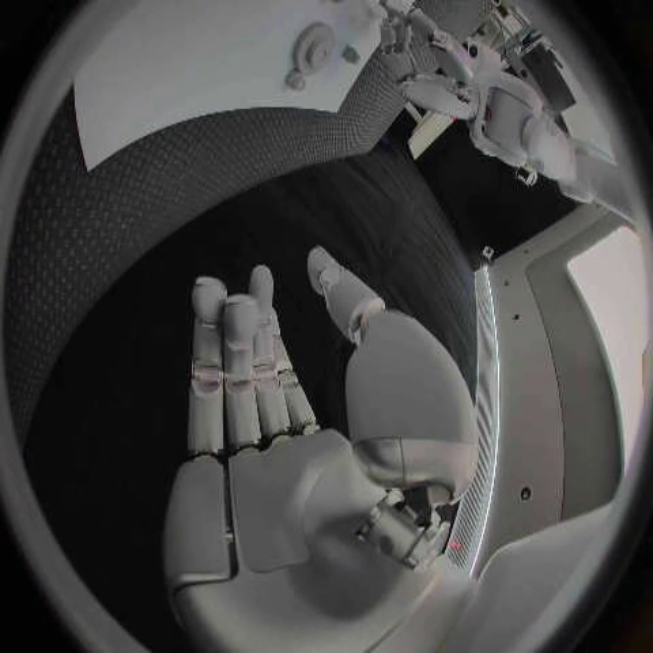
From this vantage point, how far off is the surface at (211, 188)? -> It's 8.0 inches away.
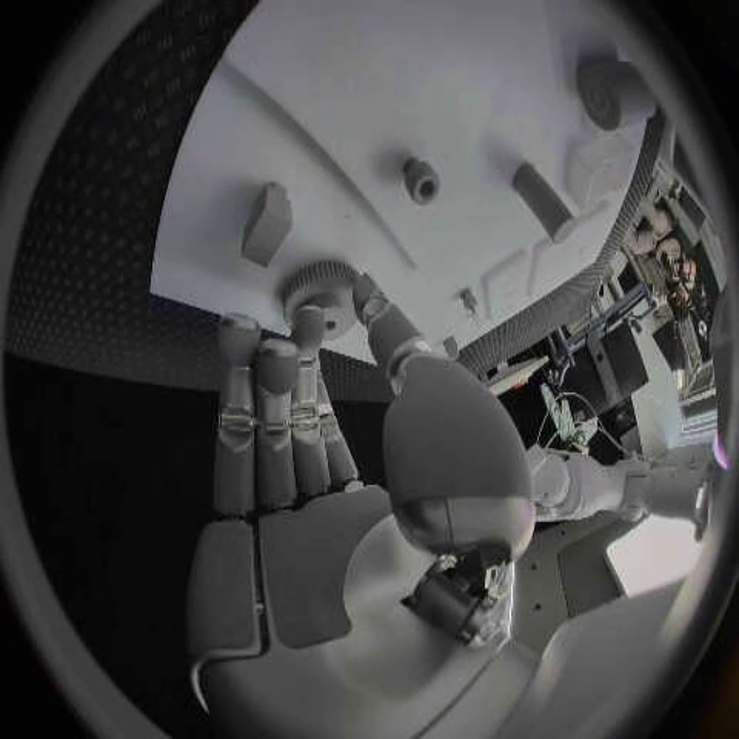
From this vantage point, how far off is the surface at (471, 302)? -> It's 7.2 inches away.
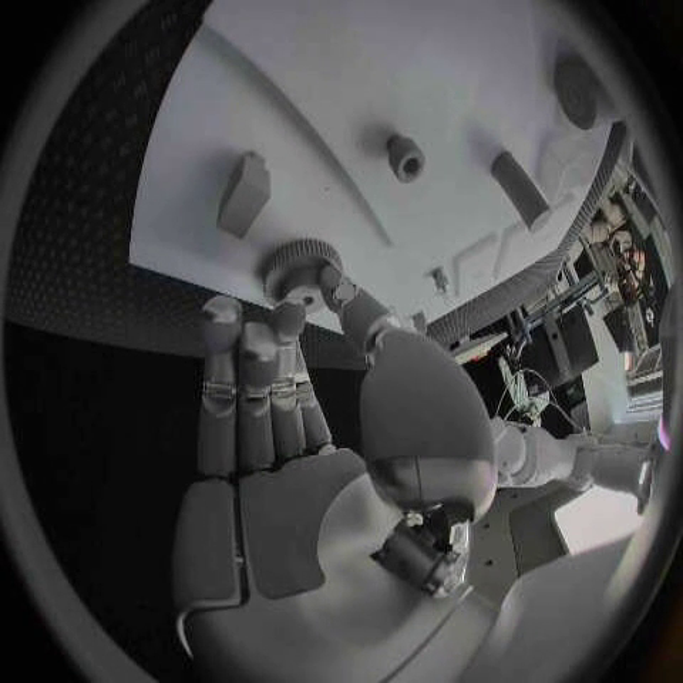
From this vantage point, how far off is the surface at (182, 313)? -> It's 5.3 inches away.
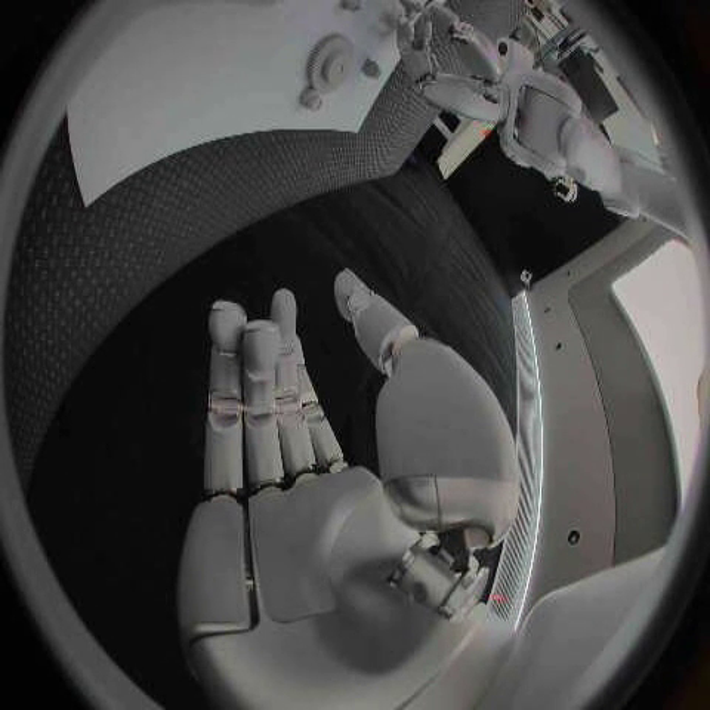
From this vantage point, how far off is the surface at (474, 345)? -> It's 41.9 inches away.
